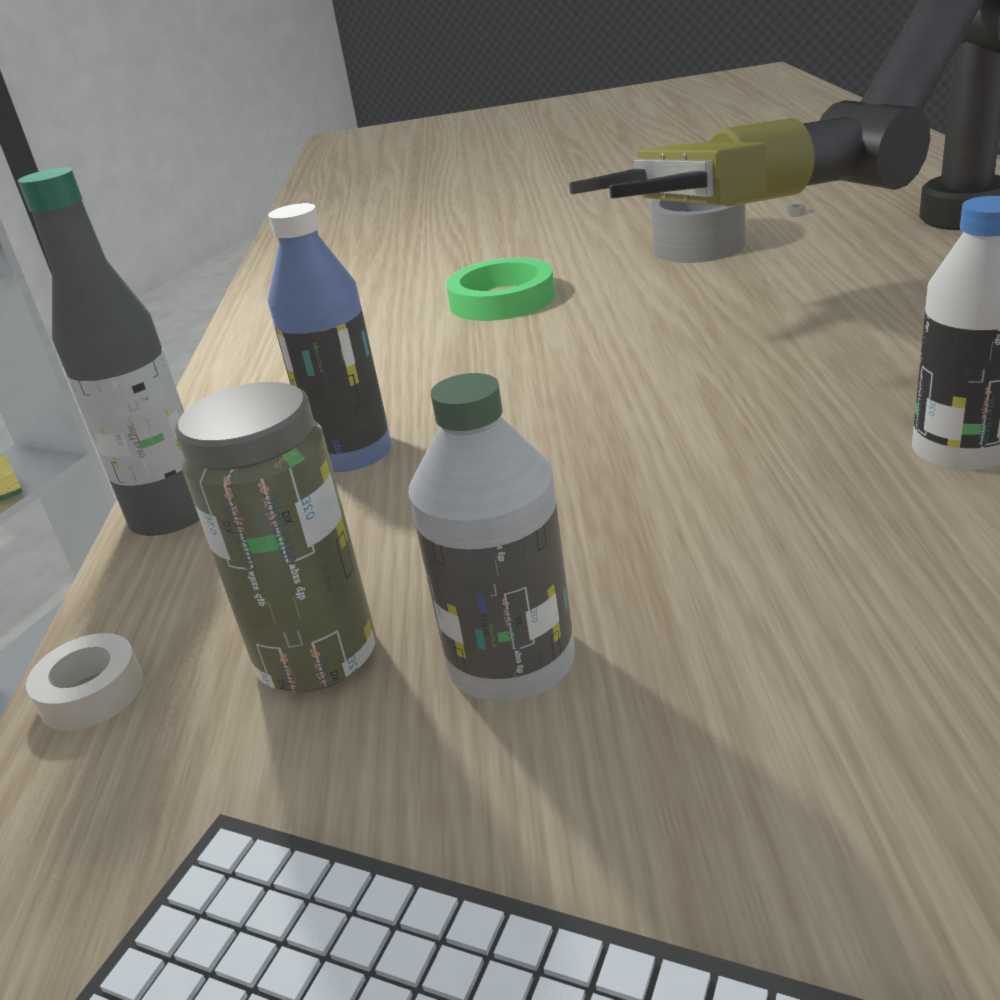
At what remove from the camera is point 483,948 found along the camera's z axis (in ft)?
1.14

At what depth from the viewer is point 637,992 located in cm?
32.5

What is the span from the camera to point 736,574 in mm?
533

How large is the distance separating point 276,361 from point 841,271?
521 mm

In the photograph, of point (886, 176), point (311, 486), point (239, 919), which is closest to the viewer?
point (239, 919)

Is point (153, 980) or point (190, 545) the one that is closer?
point (153, 980)

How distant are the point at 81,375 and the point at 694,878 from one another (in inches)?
17.83

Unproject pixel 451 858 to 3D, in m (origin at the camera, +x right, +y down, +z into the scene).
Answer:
(-0.020, 0.148, 0.401)

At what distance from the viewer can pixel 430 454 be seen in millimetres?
432

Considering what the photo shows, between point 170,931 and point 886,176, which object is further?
point 886,176

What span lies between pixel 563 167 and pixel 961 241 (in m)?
0.88

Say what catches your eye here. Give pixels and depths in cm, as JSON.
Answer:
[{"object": "bottle", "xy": [491, 547], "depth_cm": 42.5}]

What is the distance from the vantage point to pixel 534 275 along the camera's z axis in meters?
0.95

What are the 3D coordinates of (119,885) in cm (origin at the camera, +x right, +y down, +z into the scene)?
(-16.1, 16.3, 41.2)

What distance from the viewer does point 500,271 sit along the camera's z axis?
96.5 cm

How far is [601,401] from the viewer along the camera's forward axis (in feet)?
2.40

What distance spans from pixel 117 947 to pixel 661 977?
0.671 feet

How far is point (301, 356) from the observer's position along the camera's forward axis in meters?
0.65
